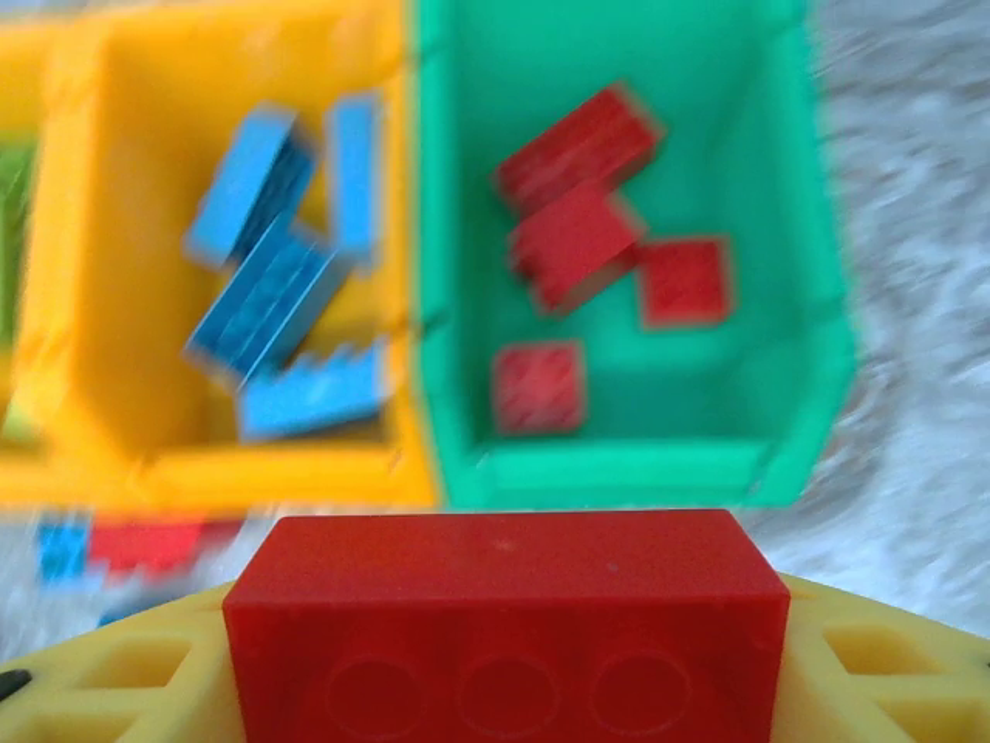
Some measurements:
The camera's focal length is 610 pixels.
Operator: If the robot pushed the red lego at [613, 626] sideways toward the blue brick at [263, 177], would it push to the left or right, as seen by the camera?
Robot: Left
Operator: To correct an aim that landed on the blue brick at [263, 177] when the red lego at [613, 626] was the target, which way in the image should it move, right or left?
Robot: Right
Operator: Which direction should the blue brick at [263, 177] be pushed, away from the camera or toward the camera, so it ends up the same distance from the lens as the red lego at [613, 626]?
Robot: Toward the camera
